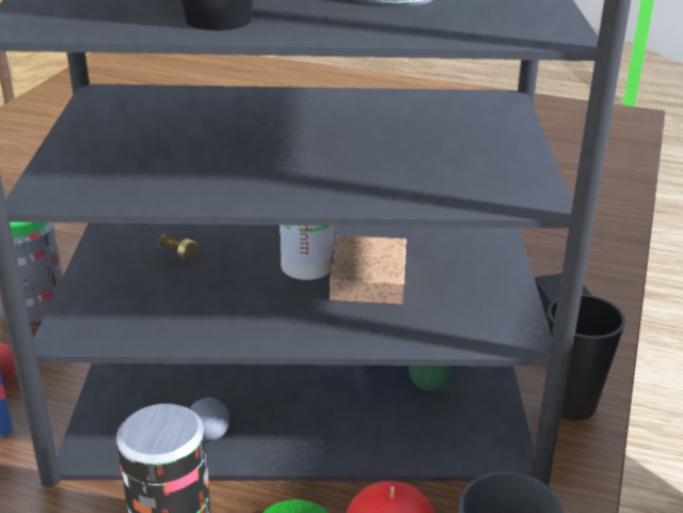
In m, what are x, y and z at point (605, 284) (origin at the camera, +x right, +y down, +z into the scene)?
(0.319, 0.034, 1.135)

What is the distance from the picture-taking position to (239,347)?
2.609 ft

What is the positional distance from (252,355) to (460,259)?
243 mm

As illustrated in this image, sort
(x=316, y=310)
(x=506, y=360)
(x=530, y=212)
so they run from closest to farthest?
(x=530, y=212)
(x=506, y=360)
(x=316, y=310)

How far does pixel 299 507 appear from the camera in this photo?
805 mm

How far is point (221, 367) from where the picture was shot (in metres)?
0.986

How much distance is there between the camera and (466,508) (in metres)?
0.712

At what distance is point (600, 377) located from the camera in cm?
89.6

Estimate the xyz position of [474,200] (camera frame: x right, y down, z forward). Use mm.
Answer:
(104, -44, 740)

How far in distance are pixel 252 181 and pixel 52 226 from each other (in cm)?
35.8

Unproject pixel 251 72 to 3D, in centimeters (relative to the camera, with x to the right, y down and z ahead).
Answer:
(-16.3, -33.4, 172.4)

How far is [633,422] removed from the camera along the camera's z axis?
2.212 metres

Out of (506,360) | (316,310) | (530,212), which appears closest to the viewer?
(530,212)

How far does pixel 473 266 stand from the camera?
2.974 ft

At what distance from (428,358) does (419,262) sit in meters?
0.150

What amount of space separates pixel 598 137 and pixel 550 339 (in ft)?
0.687

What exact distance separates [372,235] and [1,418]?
15.49 inches

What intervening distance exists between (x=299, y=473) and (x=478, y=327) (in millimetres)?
209

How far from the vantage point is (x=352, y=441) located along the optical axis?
2.923 ft

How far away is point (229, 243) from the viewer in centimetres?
94.0

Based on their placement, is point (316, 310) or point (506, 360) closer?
point (506, 360)

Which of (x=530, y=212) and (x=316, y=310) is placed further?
(x=316, y=310)

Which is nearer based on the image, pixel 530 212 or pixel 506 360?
pixel 530 212
